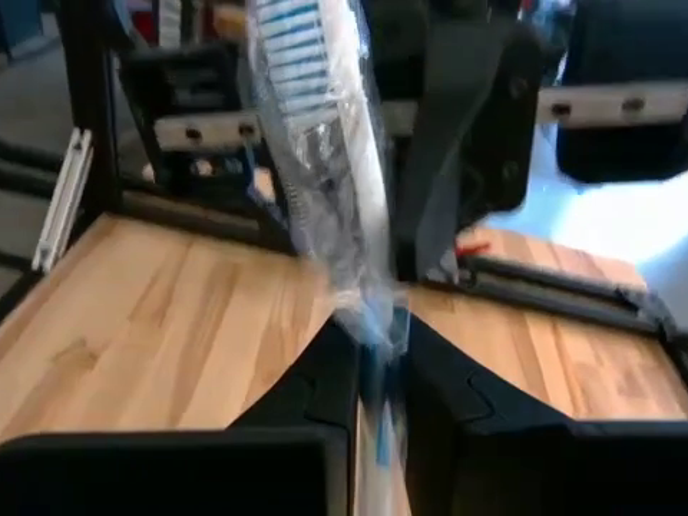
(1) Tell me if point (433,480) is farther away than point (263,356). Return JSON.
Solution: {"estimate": false}
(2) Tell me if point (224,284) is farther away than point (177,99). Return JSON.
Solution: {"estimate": true}
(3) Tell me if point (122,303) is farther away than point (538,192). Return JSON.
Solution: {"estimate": false}
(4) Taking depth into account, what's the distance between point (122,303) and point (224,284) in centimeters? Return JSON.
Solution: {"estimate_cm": 10.5}
